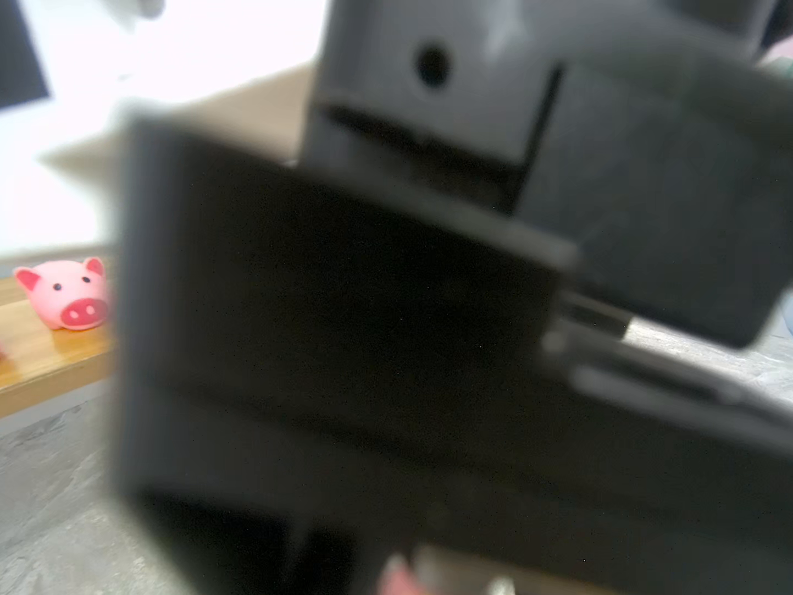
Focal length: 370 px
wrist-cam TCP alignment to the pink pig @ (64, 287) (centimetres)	left 18.0 and up 2.6
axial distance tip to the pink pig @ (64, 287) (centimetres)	11.1
